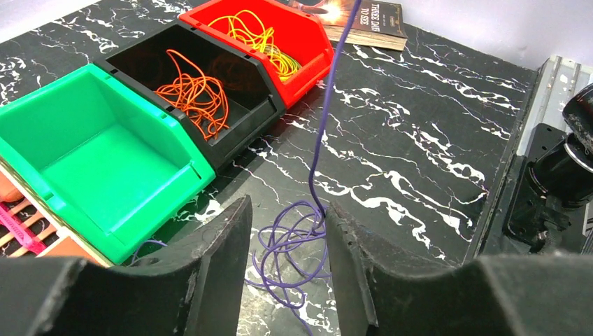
The left/right displacement of the red bin at 301,41 relative to the tool tip is 2 cm right.
To reach the black bin at 138,63, the hand has to go left.
The along-axis distance from the fingertips to the red bin at 301,41 works out to 34 cm.
The approach depth from the fingertips to the black bin at 138,63 is about 25 cm.
